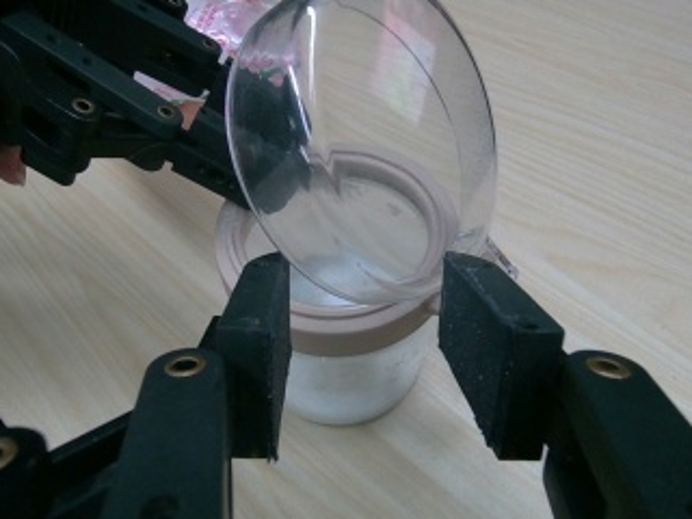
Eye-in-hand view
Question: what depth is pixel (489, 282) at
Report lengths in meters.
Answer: roughly 0.088m

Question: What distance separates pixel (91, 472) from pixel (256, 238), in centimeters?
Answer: roughly 11.6cm

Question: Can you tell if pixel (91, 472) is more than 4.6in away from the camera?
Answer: no

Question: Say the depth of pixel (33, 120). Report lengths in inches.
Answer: roughly 5.5in

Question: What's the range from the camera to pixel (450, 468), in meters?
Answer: roughly 0.197m

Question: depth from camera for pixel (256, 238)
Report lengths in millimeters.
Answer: roughly 171mm

